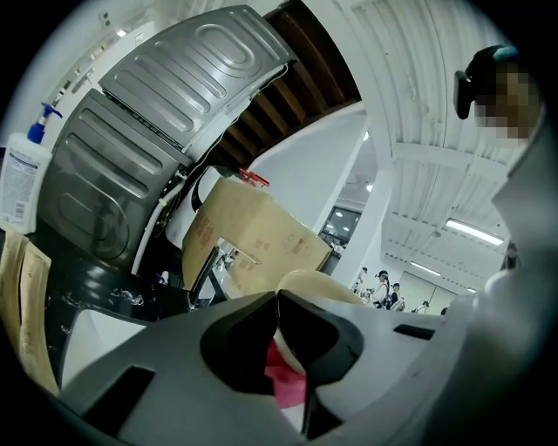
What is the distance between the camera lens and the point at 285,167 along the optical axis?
143.2 centimetres

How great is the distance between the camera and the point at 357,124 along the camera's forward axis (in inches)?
41.65

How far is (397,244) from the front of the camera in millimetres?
3430

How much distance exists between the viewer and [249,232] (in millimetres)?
344

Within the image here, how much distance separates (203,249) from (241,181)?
0.312 metres

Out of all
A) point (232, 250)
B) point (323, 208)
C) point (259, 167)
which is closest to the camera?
point (232, 250)

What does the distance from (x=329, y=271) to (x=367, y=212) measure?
925 millimetres

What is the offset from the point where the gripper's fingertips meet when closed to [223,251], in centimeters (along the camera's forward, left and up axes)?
(13.7, 11.8, -0.4)

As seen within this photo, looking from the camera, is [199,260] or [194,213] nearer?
[199,260]

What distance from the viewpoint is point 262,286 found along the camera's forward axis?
1.296 ft

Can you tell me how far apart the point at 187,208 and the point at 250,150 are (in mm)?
1223

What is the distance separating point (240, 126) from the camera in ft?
4.880

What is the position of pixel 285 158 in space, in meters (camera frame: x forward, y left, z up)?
(1.540, -0.084, 0.802)

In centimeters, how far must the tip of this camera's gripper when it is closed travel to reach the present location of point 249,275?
32.9

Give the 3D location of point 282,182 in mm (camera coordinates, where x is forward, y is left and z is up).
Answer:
(1339, -34, 417)

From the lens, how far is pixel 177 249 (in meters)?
0.949

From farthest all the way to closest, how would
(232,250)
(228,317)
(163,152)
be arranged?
(163,152), (232,250), (228,317)

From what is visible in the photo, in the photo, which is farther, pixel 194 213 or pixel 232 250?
pixel 194 213

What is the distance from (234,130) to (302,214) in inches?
58.36

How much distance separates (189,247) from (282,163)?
138.0 centimetres

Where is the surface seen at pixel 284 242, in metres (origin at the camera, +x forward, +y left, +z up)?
(0.438, -0.020, -0.068)

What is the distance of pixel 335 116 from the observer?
124.8cm

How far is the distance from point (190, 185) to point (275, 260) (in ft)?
3.916

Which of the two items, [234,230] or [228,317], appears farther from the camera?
[234,230]

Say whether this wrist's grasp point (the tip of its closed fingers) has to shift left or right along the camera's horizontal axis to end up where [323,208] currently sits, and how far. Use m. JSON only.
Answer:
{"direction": "right", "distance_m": 0.305}

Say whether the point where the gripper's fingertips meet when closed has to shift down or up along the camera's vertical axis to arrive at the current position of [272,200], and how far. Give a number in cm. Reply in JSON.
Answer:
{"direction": "up", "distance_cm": 11.2}

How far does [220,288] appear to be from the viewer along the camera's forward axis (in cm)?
18.9
